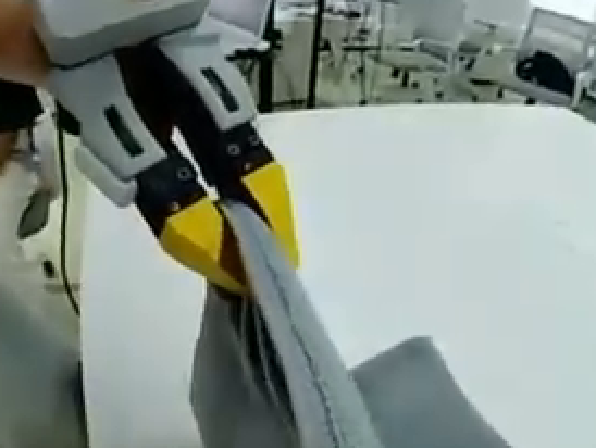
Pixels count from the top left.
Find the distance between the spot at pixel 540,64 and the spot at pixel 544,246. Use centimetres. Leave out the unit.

240.8

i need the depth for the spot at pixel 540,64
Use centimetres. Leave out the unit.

239.4

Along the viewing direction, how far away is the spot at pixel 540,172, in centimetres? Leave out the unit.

72.3

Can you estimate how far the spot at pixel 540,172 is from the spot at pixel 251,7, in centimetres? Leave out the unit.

64.1

